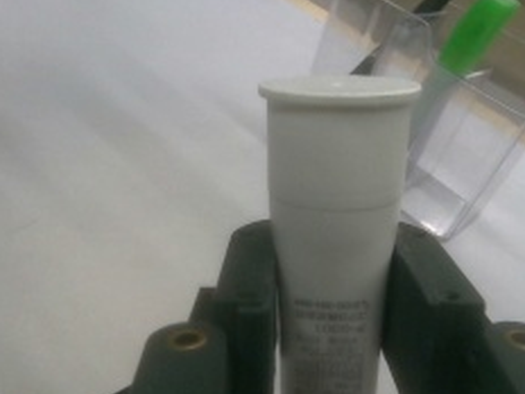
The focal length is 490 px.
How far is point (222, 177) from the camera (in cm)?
27.4
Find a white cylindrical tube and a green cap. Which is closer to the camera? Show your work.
White cylindrical tube: at (336, 114), depth ≈ 7.3 cm
Green cap: at (476, 30), depth ≈ 23.5 cm
Depths: 7.3 < 23.5
Closer to the camera: white cylindrical tube
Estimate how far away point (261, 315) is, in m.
0.071
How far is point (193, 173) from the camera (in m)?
0.269
